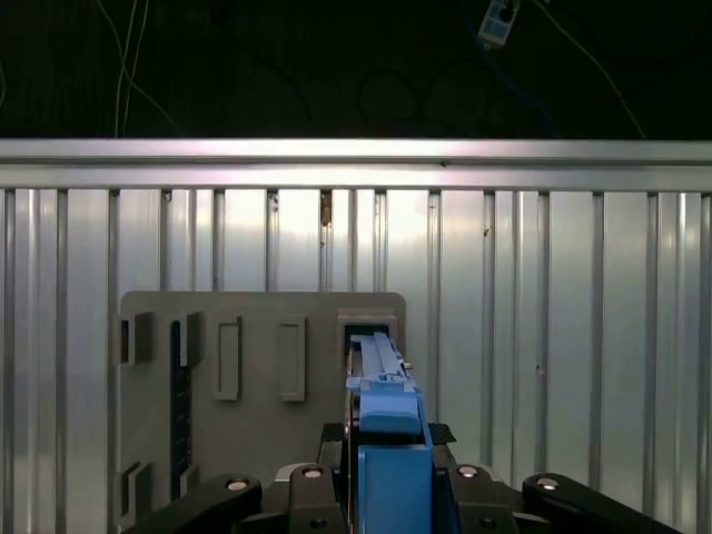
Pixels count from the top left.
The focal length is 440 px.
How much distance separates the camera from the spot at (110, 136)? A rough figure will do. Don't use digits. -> one thousand one hundred eighty millimetres
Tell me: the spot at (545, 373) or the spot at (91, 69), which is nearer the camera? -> the spot at (545, 373)
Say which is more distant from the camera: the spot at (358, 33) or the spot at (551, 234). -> the spot at (358, 33)
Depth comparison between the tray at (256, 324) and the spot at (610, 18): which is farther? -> the spot at (610, 18)
